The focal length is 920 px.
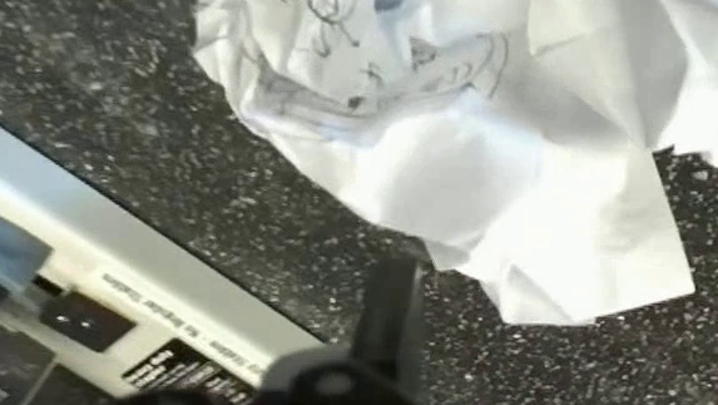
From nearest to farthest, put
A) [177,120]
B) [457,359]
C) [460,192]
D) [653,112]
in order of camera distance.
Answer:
[653,112] < [460,192] < [177,120] < [457,359]

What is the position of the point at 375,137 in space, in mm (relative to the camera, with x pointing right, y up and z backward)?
(4, 15, -211)

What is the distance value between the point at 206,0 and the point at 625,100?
10.1 centimetres

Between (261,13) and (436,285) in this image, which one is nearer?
(261,13)

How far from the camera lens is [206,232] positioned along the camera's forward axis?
13.58 inches

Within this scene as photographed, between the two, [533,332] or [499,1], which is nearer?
[499,1]

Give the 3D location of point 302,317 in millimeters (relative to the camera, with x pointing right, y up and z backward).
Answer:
(-21, -44, -365)

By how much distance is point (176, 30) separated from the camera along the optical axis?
283 mm

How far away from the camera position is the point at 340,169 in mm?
220

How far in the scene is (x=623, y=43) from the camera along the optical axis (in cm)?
19.1

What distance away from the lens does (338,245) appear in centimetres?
33.2

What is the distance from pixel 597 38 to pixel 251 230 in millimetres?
176

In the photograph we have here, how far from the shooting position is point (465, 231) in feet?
0.72

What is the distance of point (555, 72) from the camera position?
0.20m

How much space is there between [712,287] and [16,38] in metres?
0.24

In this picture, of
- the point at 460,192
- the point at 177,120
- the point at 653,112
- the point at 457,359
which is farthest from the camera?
the point at 457,359

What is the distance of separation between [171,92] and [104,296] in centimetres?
8.8

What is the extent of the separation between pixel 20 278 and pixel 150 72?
0.292 feet

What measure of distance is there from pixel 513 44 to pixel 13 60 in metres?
0.17

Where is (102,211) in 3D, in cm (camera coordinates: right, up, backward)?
(-8.8, -0.3, -33.8)

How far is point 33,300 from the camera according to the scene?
1.161 feet

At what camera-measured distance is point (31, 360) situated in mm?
337

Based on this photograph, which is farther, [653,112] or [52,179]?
[52,179]
